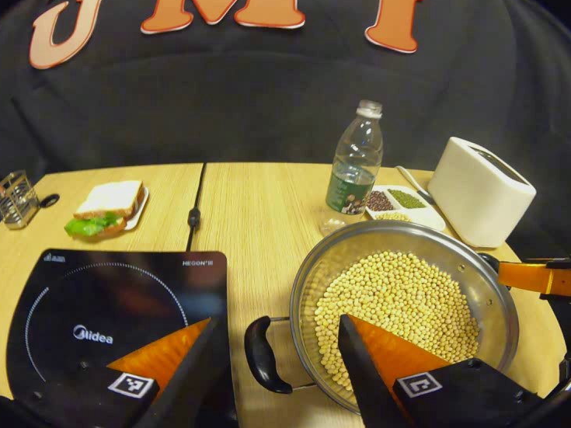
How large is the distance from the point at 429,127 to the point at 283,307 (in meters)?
0.643

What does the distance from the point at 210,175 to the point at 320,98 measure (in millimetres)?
321

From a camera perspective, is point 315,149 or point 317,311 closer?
point 317,311

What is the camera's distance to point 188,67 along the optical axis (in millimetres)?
411

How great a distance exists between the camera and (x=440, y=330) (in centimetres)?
22.2

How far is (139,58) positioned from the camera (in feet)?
1.198

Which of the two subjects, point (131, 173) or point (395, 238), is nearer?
point (395, 238)

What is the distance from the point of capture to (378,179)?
0.546m

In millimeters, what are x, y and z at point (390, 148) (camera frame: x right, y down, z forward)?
(290, -203, 614)

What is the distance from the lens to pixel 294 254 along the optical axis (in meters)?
0.356

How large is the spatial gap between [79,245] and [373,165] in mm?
463

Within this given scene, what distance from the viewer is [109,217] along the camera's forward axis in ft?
1.045

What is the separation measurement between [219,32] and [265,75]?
0.512 feet

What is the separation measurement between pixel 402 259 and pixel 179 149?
0.553m

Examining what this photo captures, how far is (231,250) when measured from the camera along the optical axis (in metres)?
0.349

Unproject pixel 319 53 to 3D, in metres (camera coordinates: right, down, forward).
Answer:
(0.078, -0.390, 0.418)

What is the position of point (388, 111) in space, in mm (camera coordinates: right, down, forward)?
(261, -291, 533)

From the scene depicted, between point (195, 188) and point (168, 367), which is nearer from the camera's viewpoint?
point (168, 367)

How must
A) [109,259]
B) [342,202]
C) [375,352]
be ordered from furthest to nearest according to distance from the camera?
1. [342,202]
2. [109,259]
3. [375,352]

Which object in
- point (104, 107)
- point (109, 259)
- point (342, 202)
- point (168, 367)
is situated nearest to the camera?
point (168, 367)

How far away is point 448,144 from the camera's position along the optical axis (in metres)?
0.417

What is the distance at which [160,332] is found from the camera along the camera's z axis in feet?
0.587

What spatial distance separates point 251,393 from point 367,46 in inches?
27.41
